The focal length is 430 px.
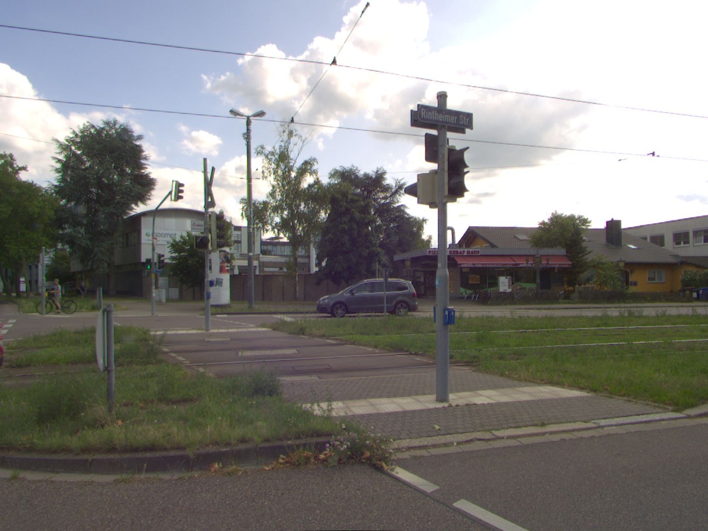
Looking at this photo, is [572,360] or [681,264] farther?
[681,264]

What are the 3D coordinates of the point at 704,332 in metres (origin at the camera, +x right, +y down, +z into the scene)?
(10.49, 1.93, 13.11)

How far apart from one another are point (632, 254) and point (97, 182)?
174 ft

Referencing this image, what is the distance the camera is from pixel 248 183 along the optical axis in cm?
2422

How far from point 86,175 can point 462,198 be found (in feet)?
155

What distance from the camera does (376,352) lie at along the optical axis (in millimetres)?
9430

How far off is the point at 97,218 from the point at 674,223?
2561 inches

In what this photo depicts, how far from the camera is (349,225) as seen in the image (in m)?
30.3

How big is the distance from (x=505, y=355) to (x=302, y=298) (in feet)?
96.4

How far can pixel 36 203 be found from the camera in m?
36.5

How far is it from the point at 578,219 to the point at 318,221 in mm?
22331

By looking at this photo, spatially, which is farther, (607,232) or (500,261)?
(607,232)

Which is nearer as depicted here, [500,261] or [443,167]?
[443,167]

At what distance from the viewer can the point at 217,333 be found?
12.7 meters

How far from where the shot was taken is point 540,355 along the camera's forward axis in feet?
29.1

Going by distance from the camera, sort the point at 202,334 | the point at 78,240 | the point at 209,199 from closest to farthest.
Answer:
the point at 202,334, the point at 209,199, the point at 78,240

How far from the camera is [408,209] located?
6116 cm

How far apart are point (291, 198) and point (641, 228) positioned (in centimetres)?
4841

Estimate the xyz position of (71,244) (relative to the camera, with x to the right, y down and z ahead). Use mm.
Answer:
(-27553, -1910, 42032)

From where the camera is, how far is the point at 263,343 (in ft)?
35.3

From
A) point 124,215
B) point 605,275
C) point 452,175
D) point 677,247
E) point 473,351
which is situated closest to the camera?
point 452,175

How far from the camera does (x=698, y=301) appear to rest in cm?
3492

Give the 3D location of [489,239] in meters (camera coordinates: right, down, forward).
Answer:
(13.72, -2.53, 44.23)
